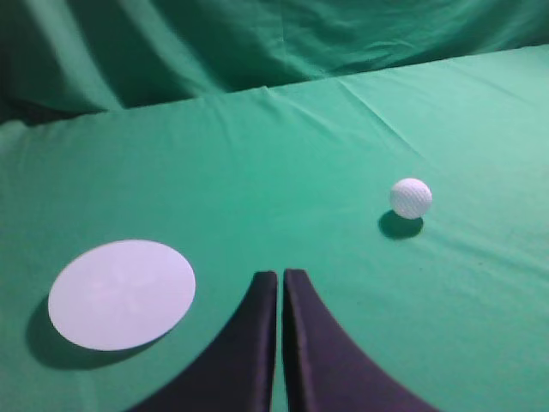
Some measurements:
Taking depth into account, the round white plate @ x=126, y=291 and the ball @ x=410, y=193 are 11 inches apart.
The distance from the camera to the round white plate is 14 inches.
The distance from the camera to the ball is 16 inches.
